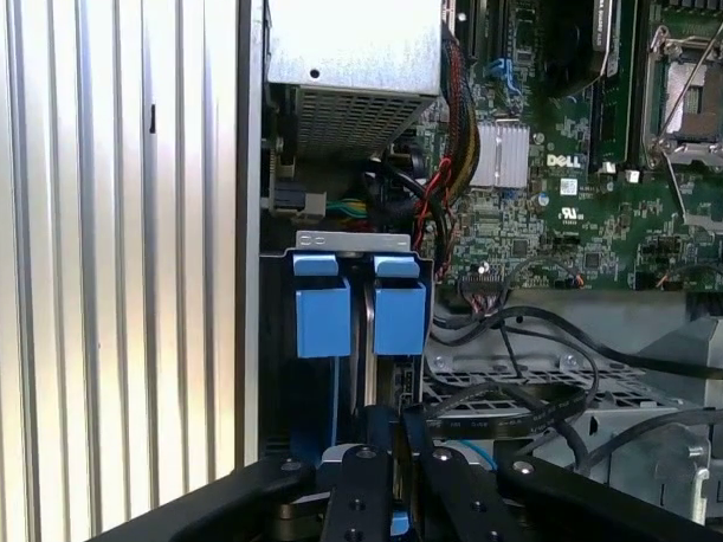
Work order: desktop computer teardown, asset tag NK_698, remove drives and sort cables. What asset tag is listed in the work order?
The asset tag listed is NK_698.
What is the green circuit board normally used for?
It connects a computer's parts so they can share power and data.
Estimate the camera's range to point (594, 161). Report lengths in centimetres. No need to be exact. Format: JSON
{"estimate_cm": 33}
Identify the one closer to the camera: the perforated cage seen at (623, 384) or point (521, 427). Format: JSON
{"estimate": "point (521, 427)"}
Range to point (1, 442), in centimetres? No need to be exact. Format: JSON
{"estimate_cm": 31}
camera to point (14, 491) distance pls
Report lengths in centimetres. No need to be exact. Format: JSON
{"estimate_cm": 31}
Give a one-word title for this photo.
Disassembly
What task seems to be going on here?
A robot gripper seems to be working on the drive bay inside an open desktop computer.
